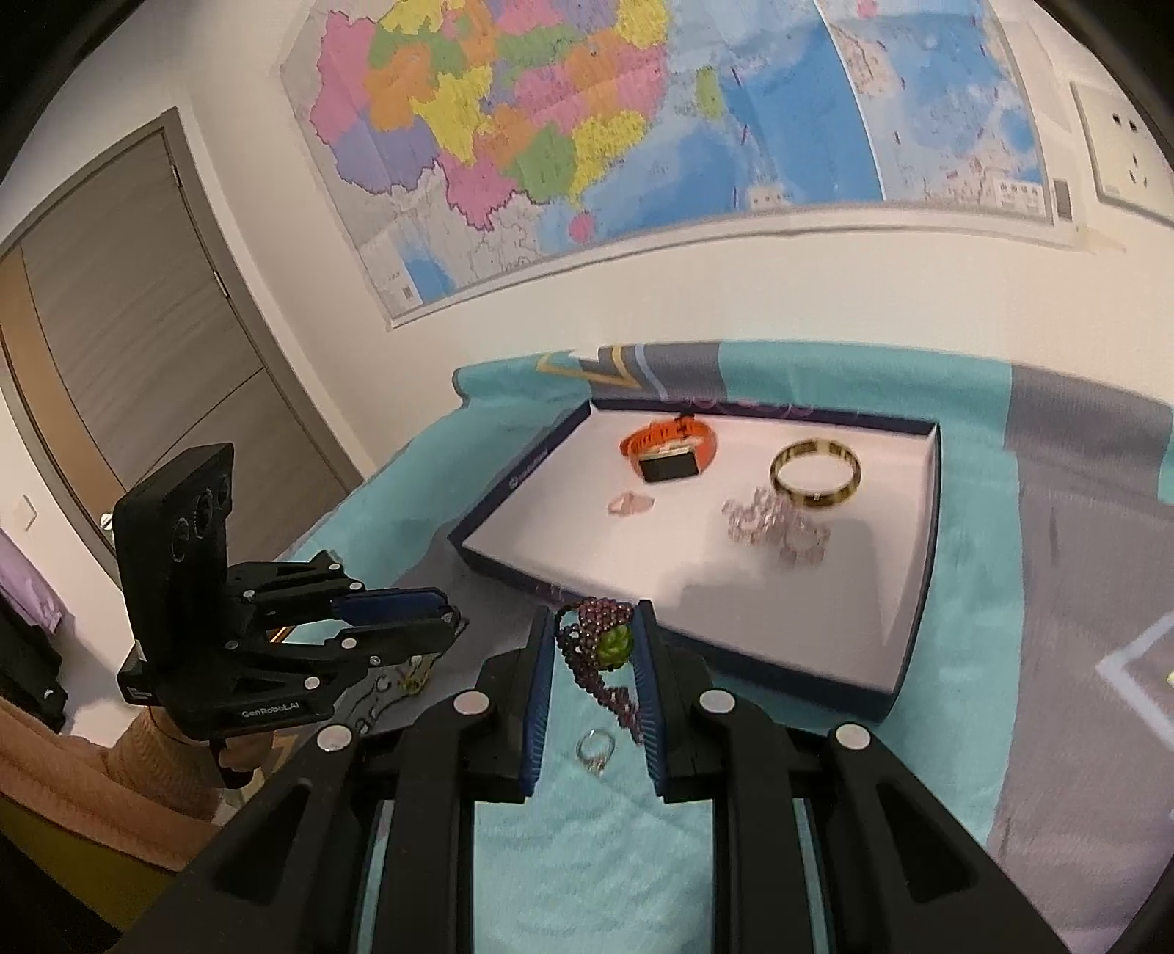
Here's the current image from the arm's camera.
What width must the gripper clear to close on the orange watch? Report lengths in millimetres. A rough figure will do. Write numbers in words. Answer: Sixty-five millimetres
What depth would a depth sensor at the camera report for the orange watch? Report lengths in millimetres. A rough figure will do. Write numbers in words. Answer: Three hundred three millimetres
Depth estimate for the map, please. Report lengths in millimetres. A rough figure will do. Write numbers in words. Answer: Three hundred forty-six millimetres
